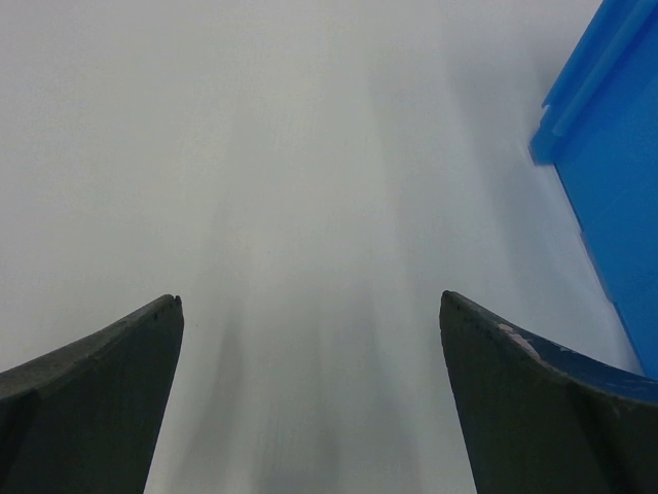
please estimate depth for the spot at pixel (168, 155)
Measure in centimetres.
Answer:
That's 24.8 centimetres.
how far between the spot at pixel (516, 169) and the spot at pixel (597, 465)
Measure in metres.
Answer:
It comes to 0.210 metres.
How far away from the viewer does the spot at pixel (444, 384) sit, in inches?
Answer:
7.7 inches from the camera.
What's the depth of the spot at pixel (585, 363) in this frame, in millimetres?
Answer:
89 millimetres.
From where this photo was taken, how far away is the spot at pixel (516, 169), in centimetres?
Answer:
25.2 centimetres from the camera.
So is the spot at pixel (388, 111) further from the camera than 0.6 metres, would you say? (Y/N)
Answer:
N
